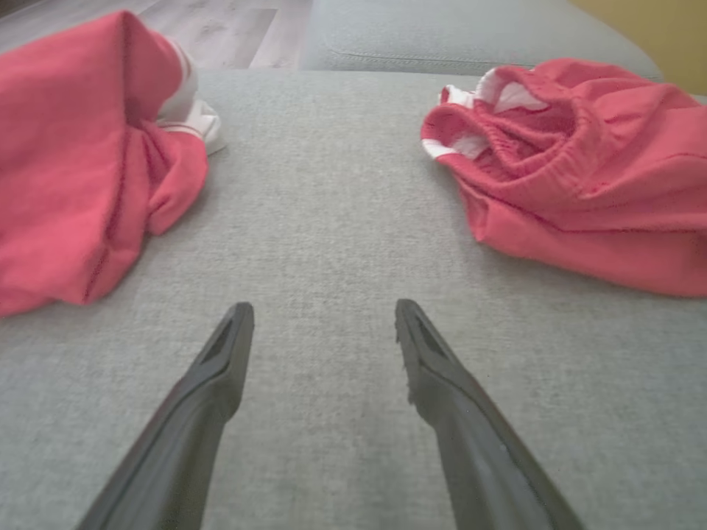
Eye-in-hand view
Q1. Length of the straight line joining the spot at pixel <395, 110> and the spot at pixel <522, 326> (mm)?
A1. 191 mm

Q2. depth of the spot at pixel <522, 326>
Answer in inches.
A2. 5.9 in

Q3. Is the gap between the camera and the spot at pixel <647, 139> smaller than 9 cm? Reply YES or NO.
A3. NO

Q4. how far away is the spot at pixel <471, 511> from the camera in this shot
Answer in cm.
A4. 6.0 cm

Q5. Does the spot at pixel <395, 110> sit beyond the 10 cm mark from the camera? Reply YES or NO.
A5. YES

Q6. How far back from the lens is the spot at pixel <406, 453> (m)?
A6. 0.118 m

